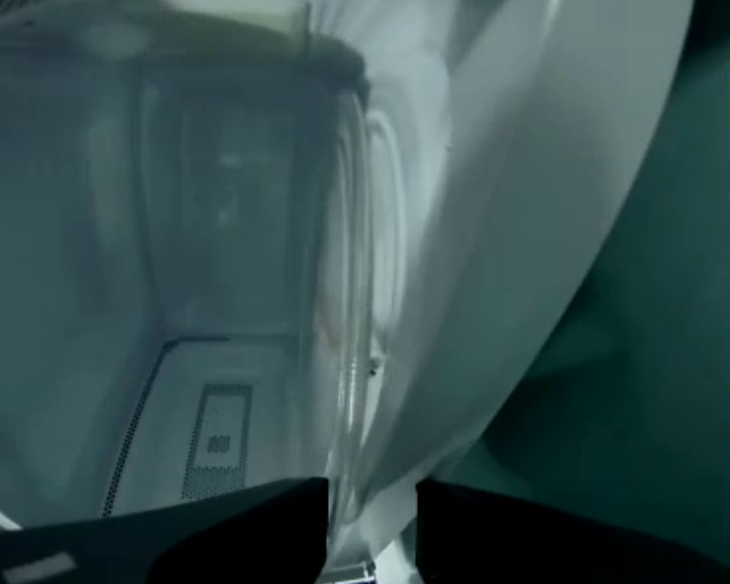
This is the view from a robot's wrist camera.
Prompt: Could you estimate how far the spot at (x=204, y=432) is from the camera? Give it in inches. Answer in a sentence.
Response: I'd say 9.6 in.

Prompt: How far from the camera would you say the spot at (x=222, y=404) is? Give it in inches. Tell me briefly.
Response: About 10.9 in.

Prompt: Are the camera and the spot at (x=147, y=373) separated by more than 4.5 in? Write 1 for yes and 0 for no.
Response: 1

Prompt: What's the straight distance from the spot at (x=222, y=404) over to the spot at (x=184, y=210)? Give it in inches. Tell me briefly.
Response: Around 7.9 in.

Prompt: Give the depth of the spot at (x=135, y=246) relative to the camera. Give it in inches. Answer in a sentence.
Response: I'd estimate 10.6 in.

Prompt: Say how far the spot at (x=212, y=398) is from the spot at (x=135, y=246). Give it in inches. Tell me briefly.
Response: Close to 6.9 in.

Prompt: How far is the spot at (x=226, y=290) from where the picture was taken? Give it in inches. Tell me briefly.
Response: Roughly 12.6 in.

